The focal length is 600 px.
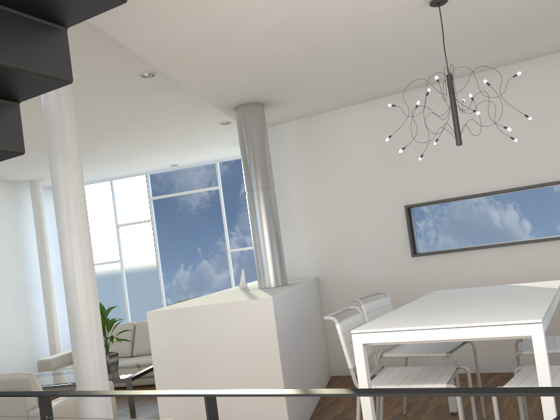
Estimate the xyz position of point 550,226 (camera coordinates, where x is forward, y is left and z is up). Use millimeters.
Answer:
(4331, -1927, -123)

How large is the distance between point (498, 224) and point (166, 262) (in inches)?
191

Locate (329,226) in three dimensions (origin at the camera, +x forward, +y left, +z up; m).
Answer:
(5.02, -0.42, -0.14)

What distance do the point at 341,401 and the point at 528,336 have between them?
2.24 m

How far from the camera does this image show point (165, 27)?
284 centimetres

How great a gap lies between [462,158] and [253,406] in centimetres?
246

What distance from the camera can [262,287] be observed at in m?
4.33

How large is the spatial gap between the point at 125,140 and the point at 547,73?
12.5 ft

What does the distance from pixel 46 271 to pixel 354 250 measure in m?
4.26

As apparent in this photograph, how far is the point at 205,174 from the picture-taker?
804 centimetres

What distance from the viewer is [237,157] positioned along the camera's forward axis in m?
7.81

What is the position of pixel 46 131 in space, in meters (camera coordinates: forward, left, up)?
(2.79, 1.10, 0.37)

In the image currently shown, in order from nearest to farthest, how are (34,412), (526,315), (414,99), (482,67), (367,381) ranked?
(526,315) < (367,381) < (34,412) < (482,67) < (414,99)

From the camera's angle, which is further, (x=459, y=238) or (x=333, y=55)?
(x=459, y=238)

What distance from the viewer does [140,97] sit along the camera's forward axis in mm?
4580

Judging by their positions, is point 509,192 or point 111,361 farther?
point 111,361

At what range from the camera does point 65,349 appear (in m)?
7.88

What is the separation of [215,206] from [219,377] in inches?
190

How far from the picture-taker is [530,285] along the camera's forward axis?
3229 mm

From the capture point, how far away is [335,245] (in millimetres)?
4997

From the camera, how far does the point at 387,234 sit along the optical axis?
15.7ft

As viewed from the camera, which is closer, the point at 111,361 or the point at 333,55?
the point at 333,55

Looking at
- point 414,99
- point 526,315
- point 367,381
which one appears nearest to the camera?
point 526,315
